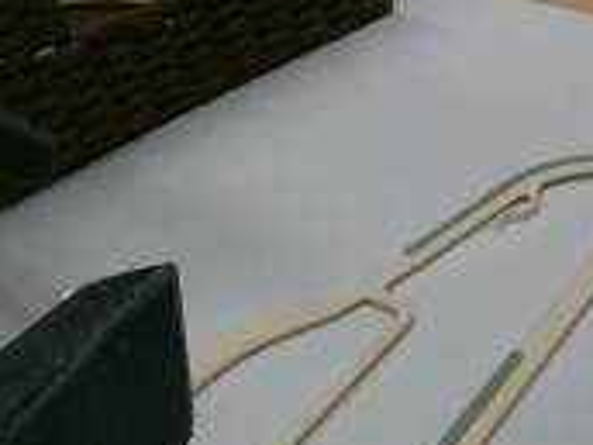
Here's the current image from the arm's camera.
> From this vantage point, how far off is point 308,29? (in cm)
51.3 cm.
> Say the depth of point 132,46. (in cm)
45.1 cm.
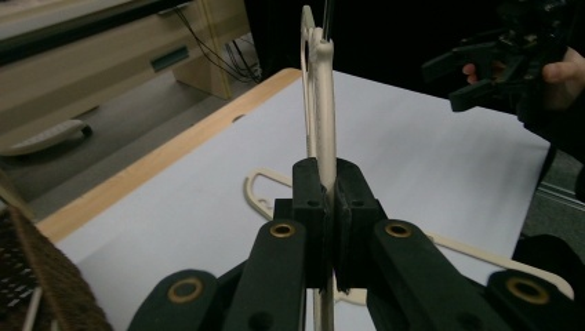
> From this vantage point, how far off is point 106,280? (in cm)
37.3 cm.
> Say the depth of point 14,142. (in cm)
117.0 cm.
